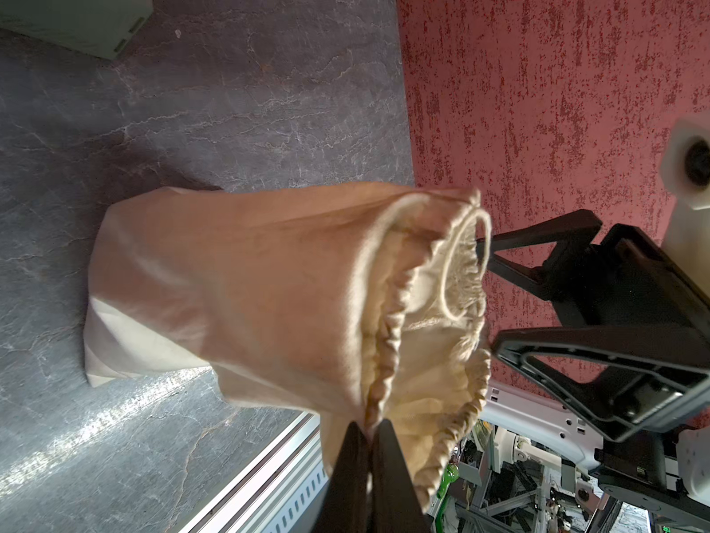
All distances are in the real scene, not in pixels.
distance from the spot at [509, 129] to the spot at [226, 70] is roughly 519 millimeters
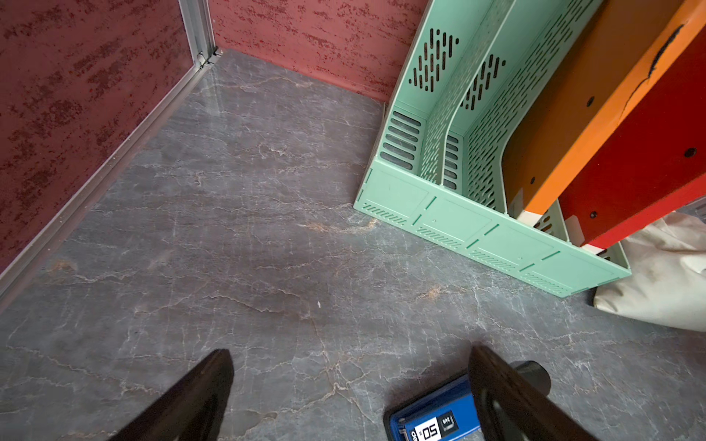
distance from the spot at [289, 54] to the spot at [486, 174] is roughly 411 millimeters
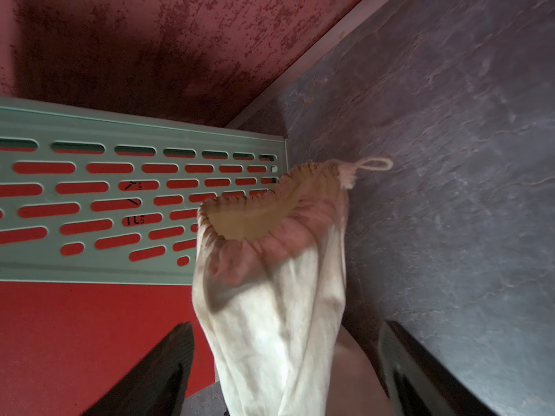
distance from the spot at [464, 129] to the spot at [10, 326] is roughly 349 millimeters
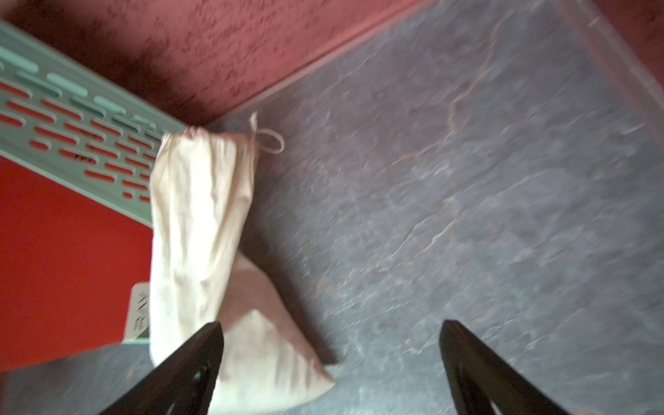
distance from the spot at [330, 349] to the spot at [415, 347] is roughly 99 millimeters
